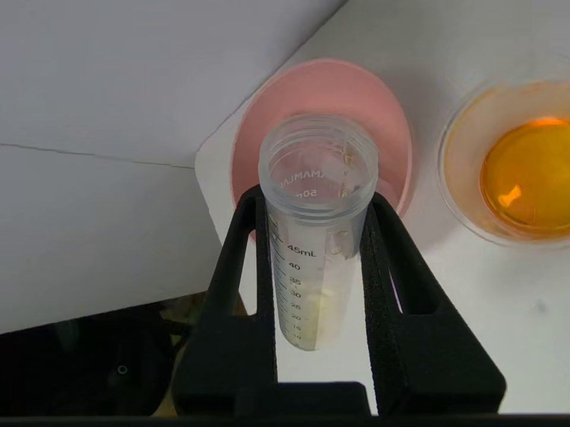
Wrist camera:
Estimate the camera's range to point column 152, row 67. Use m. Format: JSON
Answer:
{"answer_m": 0.312}
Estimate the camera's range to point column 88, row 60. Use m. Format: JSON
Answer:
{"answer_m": 0.281}
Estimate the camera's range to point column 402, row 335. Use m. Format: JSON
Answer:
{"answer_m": 0.074}
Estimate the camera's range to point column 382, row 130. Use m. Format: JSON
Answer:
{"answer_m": 0.293}
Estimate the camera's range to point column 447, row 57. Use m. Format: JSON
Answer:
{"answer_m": 0.284}
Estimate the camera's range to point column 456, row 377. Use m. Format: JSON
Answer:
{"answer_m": 0.066}
